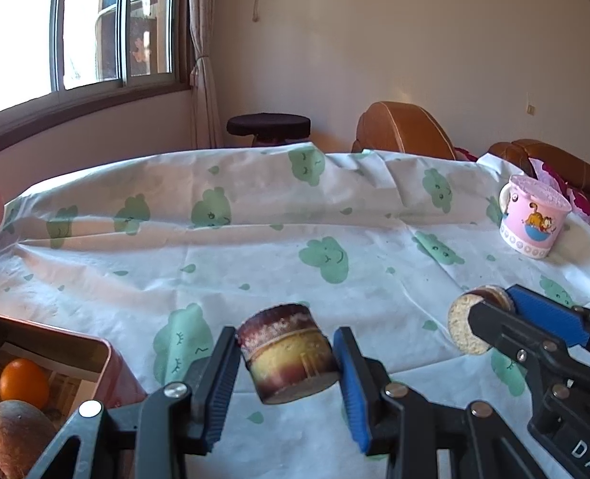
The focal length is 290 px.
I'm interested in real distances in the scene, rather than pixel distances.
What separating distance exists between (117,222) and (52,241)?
0.09 m

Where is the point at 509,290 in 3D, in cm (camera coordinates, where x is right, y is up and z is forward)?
(11.9, -2.5, 12.8)

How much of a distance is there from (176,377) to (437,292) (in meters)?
0.21

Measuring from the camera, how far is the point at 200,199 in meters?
0.31

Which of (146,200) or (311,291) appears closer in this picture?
(311,291)

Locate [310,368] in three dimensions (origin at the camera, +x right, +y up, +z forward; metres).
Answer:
(0.005, -0.042, 0.088)

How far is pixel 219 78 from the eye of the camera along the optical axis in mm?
2135

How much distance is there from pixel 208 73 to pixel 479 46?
223.2cm

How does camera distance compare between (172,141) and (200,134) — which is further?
(200,134)

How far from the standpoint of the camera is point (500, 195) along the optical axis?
372 mm

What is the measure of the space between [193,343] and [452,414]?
157 mm

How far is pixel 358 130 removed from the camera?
197.0 centimetres

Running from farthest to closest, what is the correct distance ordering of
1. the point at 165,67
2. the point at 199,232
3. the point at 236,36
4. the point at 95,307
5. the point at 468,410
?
1. the point at 236,36
2. the point at 165,67
3. the point at 199,232
4. the point at 95,307
5. the point at 468,410

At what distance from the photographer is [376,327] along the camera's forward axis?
7.73 inches

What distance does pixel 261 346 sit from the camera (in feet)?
0.31

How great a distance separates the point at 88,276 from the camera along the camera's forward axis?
215 millimetres

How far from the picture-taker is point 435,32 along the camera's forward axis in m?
1.72

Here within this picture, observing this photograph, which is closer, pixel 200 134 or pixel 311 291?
pixel 311 291

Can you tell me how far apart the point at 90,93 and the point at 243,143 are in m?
1.27

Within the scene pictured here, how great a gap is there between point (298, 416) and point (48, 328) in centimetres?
15.2

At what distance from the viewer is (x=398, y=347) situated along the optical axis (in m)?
0.18

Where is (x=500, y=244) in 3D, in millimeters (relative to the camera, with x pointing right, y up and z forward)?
(270, 0, 313)

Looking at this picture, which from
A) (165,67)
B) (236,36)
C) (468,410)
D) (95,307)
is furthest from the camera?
(236,36)
